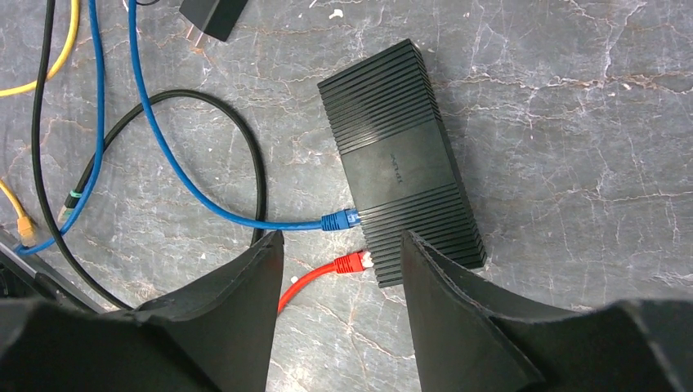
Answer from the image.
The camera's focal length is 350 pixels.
Should you shift left or right to be lined up with the black ribbed box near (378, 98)? -> Relative to my fingers, the black ribbed box is on my right.
What is the depth gap between the gripper fingertips and the black ribbed box, along the approach direction only? -> The remaining forward travel before the fingers are even with the black ribbed box is 0.101 m.
